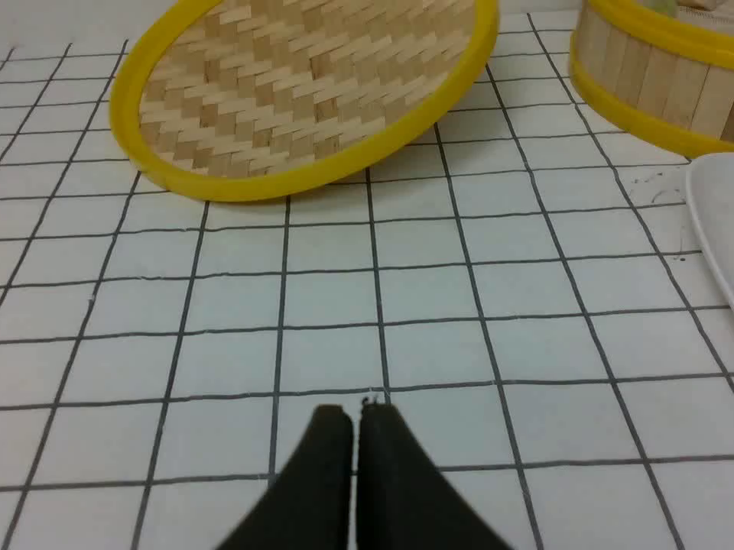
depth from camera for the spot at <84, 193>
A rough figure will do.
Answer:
The camera is 0.40 m from the spot at <84, 193>.
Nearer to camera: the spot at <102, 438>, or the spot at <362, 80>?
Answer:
Should be the spot at <102, 438>.
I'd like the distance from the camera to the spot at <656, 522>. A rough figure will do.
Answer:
Roughly 0.25 m.
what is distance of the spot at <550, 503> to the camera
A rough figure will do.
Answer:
Looks like 0.26 m.
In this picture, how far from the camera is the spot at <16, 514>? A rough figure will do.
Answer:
Close to 0.25 m.
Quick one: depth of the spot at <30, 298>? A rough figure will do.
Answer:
Its depth is about 0.33 m.
